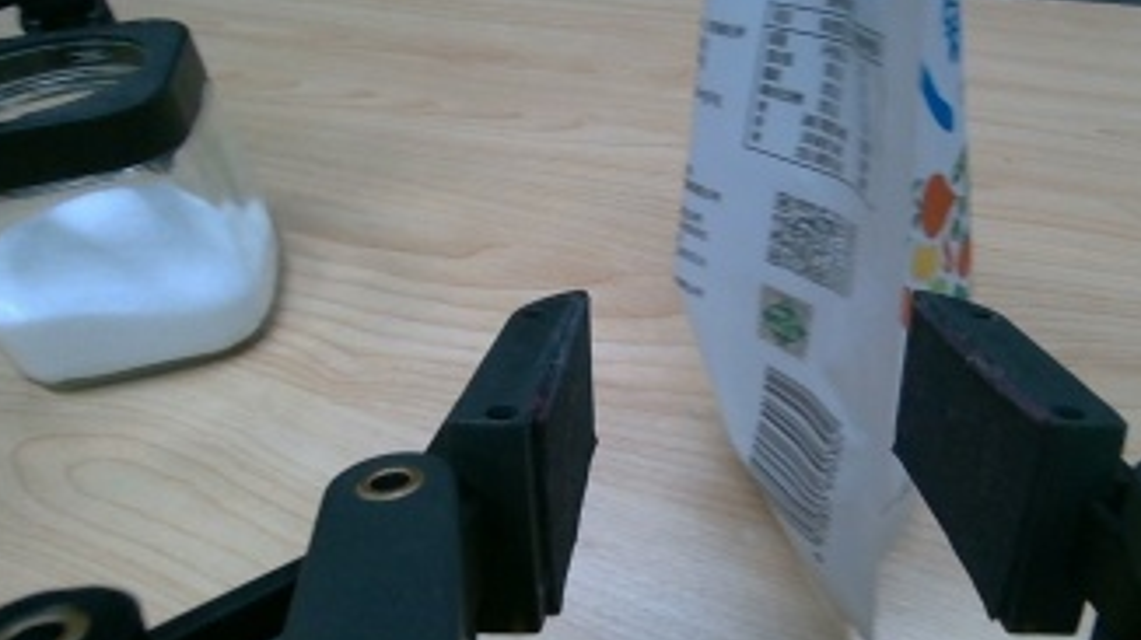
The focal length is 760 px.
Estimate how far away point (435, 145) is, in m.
0.337
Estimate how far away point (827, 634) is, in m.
0.160
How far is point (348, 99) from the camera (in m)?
0.377
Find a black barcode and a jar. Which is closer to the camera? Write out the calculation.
Black barcode: at (796, 438), depth ≈ 15.4 cm
Jar: at (110, 246), depth ≈ 21.7 cm
Comparison: 15.4 < 21.7
Answer: black barcode
